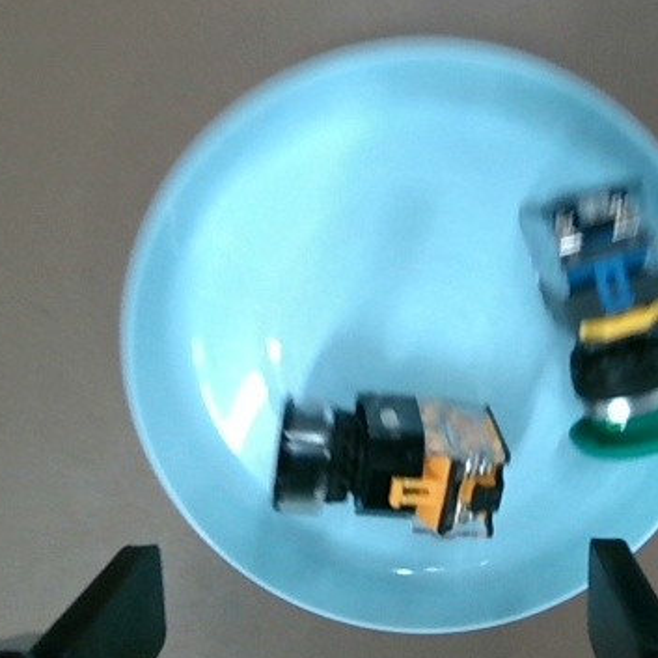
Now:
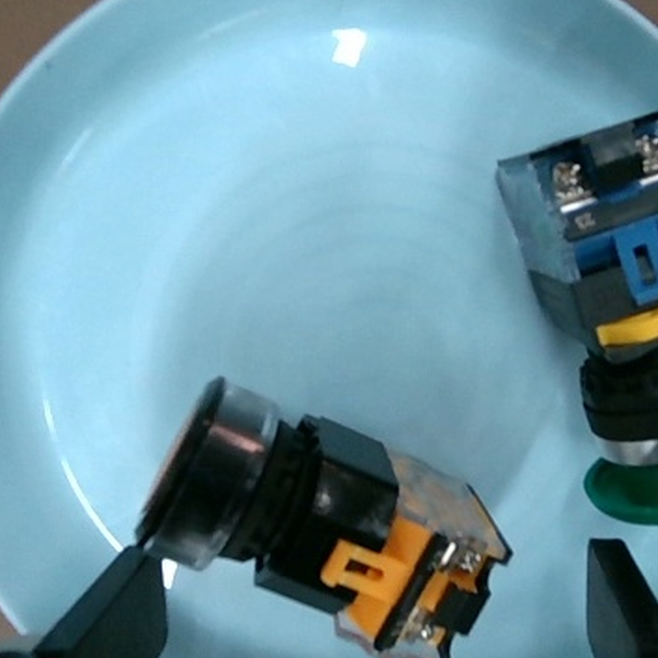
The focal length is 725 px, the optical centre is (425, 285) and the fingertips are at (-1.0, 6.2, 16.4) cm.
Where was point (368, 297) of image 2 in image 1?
[423, 292]
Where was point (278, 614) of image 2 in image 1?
[376, 521]
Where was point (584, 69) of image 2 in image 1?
[582, 144]
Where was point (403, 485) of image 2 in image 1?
[429, 430]
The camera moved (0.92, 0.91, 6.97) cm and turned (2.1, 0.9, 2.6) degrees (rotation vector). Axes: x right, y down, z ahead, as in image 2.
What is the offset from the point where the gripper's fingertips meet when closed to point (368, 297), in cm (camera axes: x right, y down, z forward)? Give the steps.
In image 1: (423, 292)
Lens distortion: small
Without the rotation = (423, 292) rotated by (-2.1, -0.9, -2.6) degrees = (413, 319)
Shift in x = 413 - 368 = 45 px
Pixels from centre = 413 - 425 = -12 px
Depth = (focal length * move right - pixels from centre * move ahead) / shift = (725 * 0.92 - (-12) * 6.97) / 45 = (667 - (-83.64)) / 45 = 750.64 / 45 = 16.7 cm
Right of the camera = (x - centre x) * depth / focal length = (368 - 425) * 16.7 / 725 = -1.3 cm
Down from the camera = (y - centre y) * depth / focal length = (297 - 285) * 16.7 / 725 = 0.3 cm
From the fingertips = (right, down, depth) - fingertips = (-1.3, 0.3, 16.7) - (-1.0, 6.2, 16.4) = (-0.3, -5.9, 0.3) cm
If I closed now, would that point be between the fingertips? no
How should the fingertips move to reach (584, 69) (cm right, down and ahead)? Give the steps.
In image 1: (582, 144)
Lens distortion: small
Without the rotation = (582, 144) rotated by (-2.1, -0.9, -2.6) degrees = (563, 165)
Shift in y = 165 - 69 = 96 px
Pixels from centre = 165 - 285 = -120 px
Depth = (focal length * move down - pixels from centre * move ahead) / shift = (725 * 0.91 - (-120) * 6.97) / 96 = (659.75 - (-836.4)) / 96 = 1496.15 / 96 = 15.6 cm
Right of the camera = (x - centre x) * depth / focal length = (584 - 425) * 15.6 / 725 = 3.4 cm
Down from the camera = (y - centre y) * depth / focal length = (69 - 285) * 15.6 / 725 = -4.6 cm
From the fingertips = (right, down, depth) - fingertips = (3.4, -4.6, 15.6) - (-1.0, 6.2, 16.4) = (4.4, -10.8, -0.8) cm
If I closed now, would that point be between the fingertips? no
